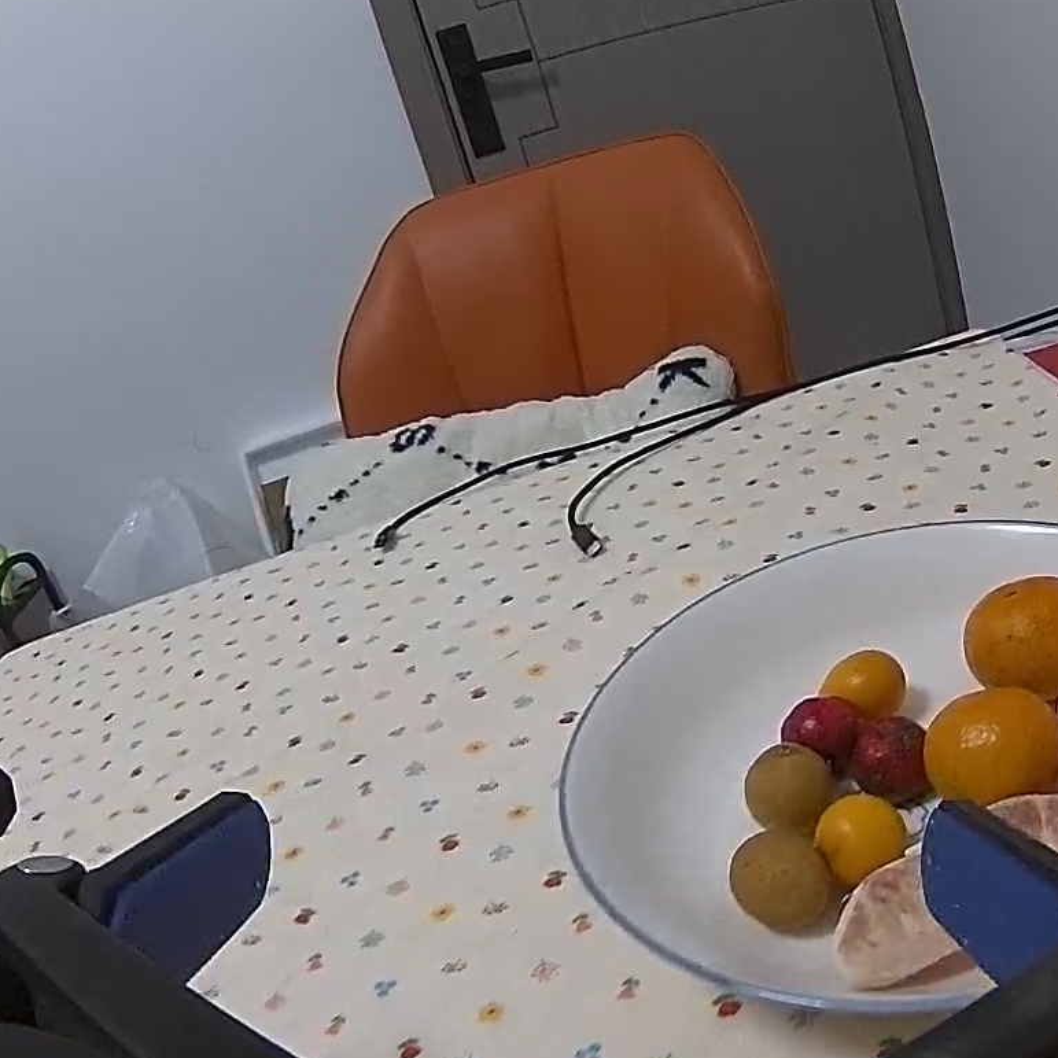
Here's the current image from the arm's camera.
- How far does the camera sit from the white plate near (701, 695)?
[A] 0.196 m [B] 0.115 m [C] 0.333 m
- C
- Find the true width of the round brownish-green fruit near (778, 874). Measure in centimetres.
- 2.4 cm
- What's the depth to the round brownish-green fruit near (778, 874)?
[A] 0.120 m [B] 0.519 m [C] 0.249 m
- C
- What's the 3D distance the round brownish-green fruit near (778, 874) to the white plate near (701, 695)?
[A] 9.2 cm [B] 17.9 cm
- A
